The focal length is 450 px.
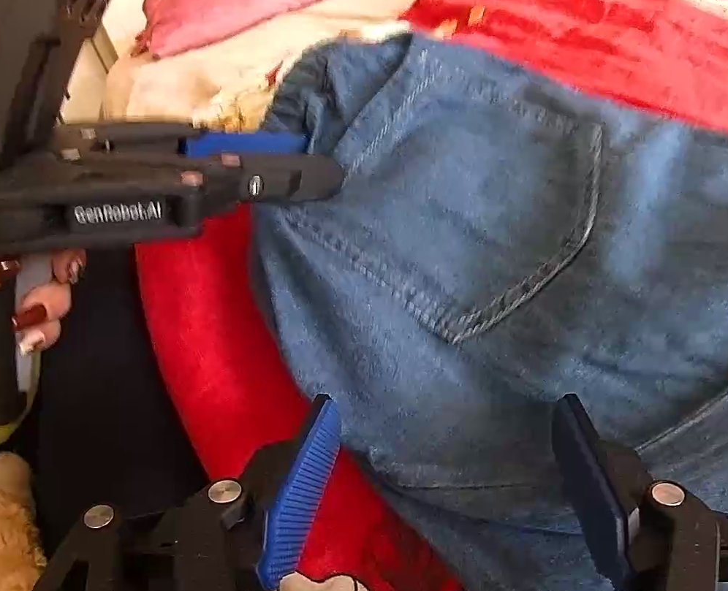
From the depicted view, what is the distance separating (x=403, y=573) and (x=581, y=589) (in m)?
0.054

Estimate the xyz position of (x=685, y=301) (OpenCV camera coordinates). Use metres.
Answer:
(0.091, 0.002, 0.105)

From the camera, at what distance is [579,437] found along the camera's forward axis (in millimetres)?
86

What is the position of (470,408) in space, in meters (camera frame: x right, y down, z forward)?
(0.030, 0.033, 0.125)

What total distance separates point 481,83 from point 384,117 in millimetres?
51

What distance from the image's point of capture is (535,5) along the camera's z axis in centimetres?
29.5

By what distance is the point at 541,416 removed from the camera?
115mm

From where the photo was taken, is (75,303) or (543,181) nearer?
(543,181)

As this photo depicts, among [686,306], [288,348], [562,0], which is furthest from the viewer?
[562,0]

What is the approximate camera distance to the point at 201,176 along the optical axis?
130 mm

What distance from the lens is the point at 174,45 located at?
578 millimetres

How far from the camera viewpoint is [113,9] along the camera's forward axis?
1.499 m

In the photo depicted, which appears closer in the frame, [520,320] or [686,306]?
[686,306]

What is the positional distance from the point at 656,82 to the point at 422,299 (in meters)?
0.203

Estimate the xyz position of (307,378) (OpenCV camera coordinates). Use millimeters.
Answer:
(-19, 27, 144)

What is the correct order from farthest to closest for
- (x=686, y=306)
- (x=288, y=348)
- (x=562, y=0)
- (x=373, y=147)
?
1. (x=562, y=0)
2. (x=373, y=147)
3. (x=288, y=348)
4. (x=686, y=306)

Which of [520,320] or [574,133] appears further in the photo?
[574,133]

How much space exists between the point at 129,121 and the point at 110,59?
232.9 centimetres

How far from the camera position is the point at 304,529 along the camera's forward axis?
0.089 meters

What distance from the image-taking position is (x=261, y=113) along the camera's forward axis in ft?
0.997

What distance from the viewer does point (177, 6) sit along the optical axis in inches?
22.13

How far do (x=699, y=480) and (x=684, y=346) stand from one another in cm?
4.0

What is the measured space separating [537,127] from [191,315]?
164 mm
